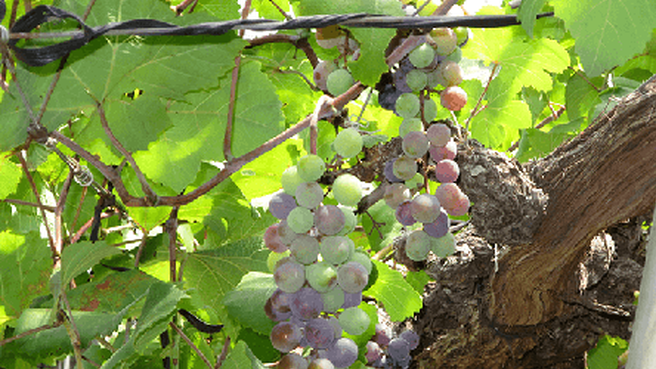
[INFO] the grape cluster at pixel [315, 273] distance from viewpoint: 0.585 m
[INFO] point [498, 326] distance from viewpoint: 0.959 m
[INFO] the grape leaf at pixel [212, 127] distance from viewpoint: 0.735 m
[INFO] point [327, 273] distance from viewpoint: 0.585 m
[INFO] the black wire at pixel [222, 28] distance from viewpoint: 0.559 m
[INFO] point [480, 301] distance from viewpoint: 0.957 m
